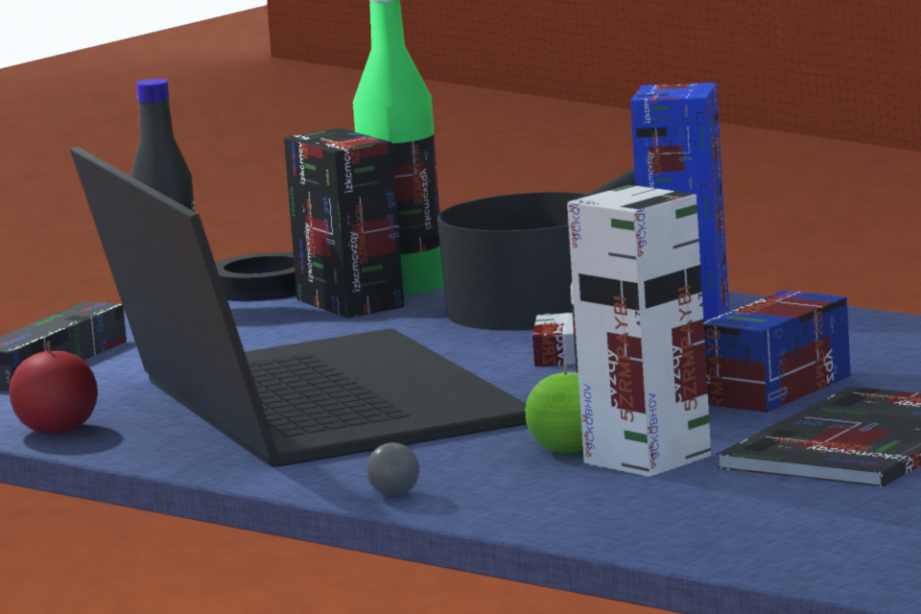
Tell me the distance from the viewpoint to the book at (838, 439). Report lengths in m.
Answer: Roughly 3.23 meters
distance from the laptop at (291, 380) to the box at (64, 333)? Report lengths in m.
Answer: Roughly 0.26 meters
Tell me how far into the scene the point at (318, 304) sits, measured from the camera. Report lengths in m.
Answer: Roughly 3.86 meters
